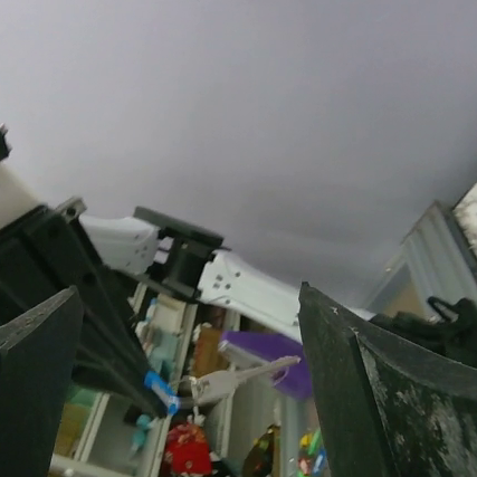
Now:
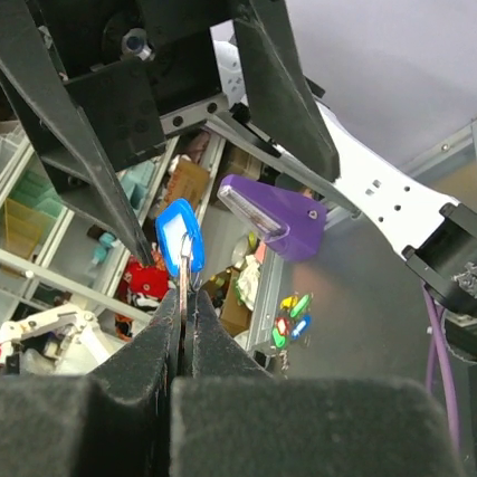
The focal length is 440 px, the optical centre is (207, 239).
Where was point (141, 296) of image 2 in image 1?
[185, 476]
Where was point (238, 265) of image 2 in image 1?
[280, 423]
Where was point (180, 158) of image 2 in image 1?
[201, 326]
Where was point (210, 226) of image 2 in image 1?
[245, 388]
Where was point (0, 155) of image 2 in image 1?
hidden
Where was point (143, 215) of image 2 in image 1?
[175, 388]
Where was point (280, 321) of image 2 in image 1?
[302, 461]
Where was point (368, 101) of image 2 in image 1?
[314, 247]
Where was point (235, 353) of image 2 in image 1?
on the gripper
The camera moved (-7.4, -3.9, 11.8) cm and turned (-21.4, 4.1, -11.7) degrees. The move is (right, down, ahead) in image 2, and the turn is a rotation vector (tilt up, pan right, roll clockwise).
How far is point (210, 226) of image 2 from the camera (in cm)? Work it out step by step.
Same point in image 1: (245, 388)
Lens distortion: small
With the camera's turn undone = (245, 388) rotated by (21.4, -4.1, 11.7) degrees = (199, 220)
Parallax in x = 199 - 210 = -11 px
Pixels from centre = 199 - 207 = -8 px
Depth = (focal length · move right - pixels from centre · move ahead) / parallax = (440 · (-7.4) - (-8) · 11.8) / (-11) = (-3256 - (-94.4)) / (-11) = -3161.6 / (-11) = 287.4 cm
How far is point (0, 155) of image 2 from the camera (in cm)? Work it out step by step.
Same point in image 1: hidden, so can't triangulate
Depth by eye ≈ 211.1 cm
